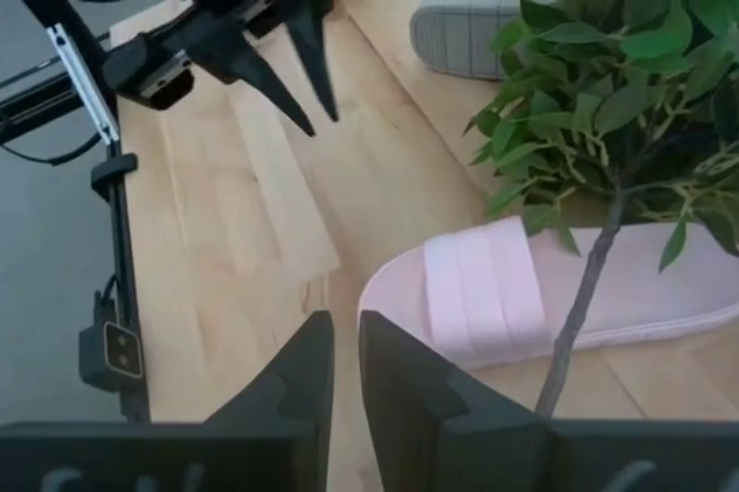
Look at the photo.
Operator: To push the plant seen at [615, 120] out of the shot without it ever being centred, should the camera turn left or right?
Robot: Left
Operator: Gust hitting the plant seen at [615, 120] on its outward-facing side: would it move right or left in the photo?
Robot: Left
